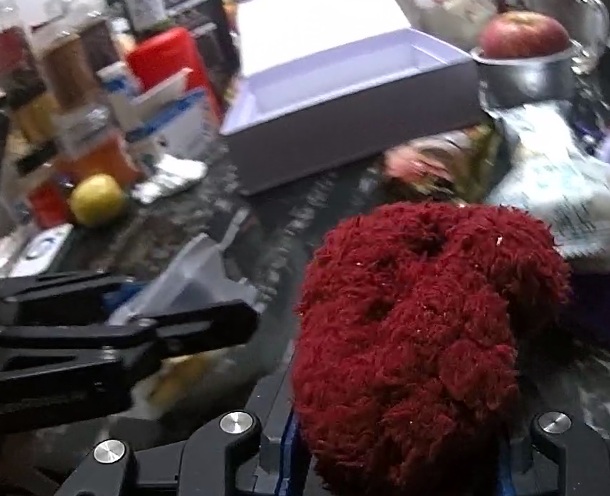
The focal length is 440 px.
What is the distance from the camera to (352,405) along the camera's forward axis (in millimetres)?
79

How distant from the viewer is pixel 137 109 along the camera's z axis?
44.2cm

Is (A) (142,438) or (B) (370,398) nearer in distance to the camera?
(B) (370,398)

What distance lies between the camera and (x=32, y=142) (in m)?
0.514

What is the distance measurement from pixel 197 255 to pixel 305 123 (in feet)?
0.665

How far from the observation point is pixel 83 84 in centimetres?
44.3

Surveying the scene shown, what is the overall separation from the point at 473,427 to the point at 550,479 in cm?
1.9

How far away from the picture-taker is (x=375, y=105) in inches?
13.40

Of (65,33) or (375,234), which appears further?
(65,33)

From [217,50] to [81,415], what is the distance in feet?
2.045

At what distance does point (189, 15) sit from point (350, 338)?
654 millimetres

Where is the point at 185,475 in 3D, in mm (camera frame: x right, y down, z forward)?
(-24, 41, 71)

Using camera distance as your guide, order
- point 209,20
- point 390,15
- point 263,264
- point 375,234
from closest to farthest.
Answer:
1. point 375,234
2. point 263,264
3. point 390,15
4. point 209,20

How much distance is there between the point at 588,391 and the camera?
13.7 cm

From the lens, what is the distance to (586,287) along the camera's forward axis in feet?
0.554

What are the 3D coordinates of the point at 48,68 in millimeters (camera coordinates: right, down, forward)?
(-309, -194, 415)

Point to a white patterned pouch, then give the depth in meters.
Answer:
(576,192), 0.132 meters

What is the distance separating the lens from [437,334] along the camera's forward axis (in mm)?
78
